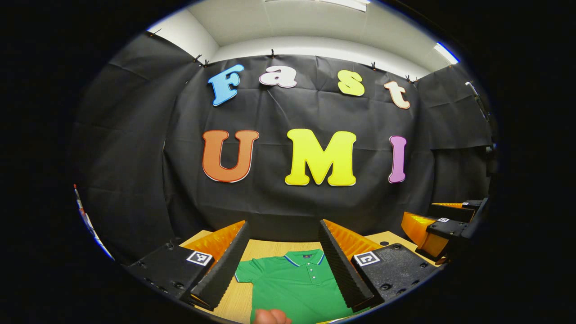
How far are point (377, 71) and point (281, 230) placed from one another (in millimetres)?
1495

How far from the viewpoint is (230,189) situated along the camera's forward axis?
639 millimetres

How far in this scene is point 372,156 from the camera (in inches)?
25.22

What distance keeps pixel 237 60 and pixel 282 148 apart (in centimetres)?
89.2

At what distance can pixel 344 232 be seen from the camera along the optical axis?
0.113 metres

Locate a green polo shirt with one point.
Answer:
(292,283)

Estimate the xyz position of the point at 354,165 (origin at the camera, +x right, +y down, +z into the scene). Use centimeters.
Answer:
(32.4, 0.8, 64.3)

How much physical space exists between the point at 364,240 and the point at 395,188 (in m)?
0.745

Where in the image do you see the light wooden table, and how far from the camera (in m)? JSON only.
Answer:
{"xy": [265, 249], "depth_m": 0.516}

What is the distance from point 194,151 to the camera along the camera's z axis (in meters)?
0.658

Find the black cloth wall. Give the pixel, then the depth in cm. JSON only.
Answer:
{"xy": [288, 198], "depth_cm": 62.9}

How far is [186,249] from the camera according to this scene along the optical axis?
6.3cm

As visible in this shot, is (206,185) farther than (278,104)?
No

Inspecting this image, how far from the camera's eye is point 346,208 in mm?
614

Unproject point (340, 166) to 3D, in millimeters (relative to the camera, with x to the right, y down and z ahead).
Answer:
(251, 10, 642)

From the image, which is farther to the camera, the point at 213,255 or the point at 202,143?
the point at 202,143

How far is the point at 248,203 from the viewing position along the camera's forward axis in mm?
630

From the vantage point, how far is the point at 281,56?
31.33 inches

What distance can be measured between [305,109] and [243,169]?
18.82 inches
